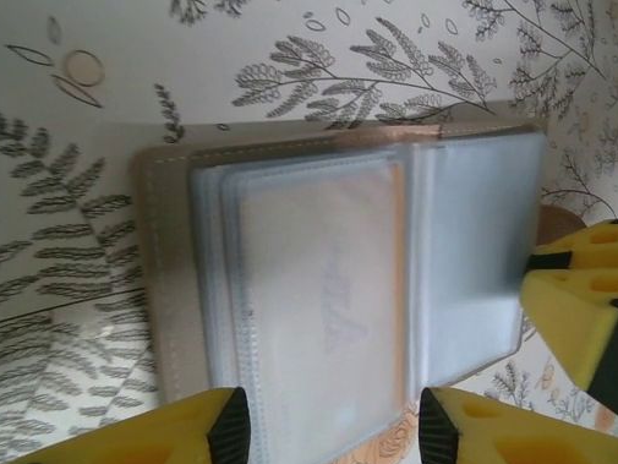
Prompt: What's the range from the camera to the sleeve at pixel (321, 295)? Roughly is fine.
Response: Measured from the camera, the sleeve at pixel (321, 295) is 0.13 m away.

